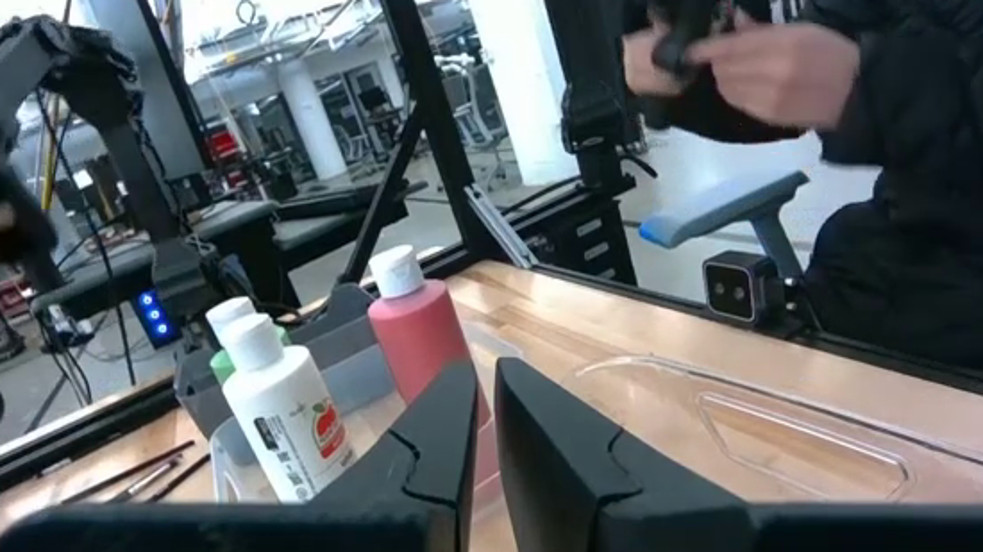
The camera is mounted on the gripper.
wrist view, fingers at the white bottle at (277, 397), up or down?
down

Estimate how far from the lens the white cap at (397, 272) is. Report lengths in mm.
around 353 millimeters

camera to the white bottle at (277, 397) distance pls
Report lengths in mm.
around 315 millimeters

Would you say the white cap at (397, 272) is left or right of the gripper?
left

How much do the fingers need to go left or right to get in line with the white bottle at (277, 397), in mm?
95 millimeters left

